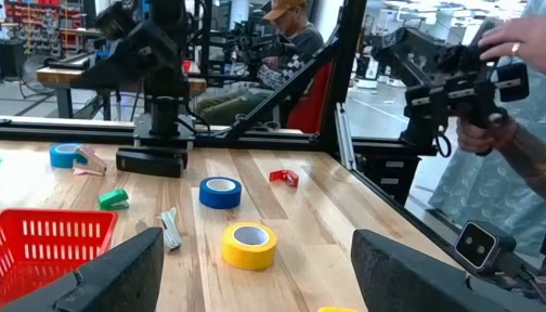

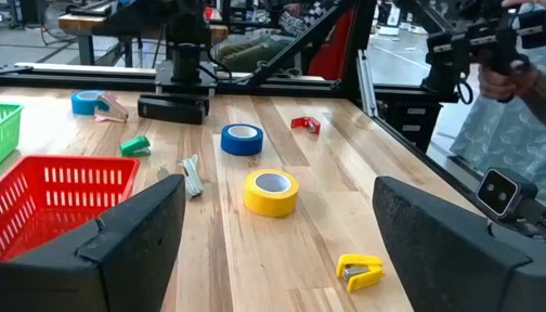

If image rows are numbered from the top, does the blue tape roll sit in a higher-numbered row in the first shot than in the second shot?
yes
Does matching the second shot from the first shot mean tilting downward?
yes
